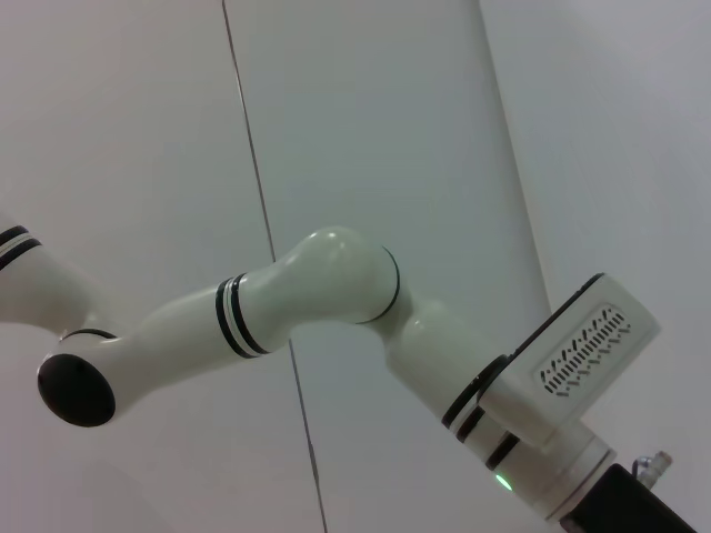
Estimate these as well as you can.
**Give me the depth of the surface at 41,228. [millimeters]**
866 mm

**what depth is the surface at 121,142 at
[millimeters]**
891 mm

**In this picture, how far from the camera is the surface at 380,50 (millimeters)?**
949 mm

**depth from camera for the surface at 107,89
[millimeters]**
888 mm

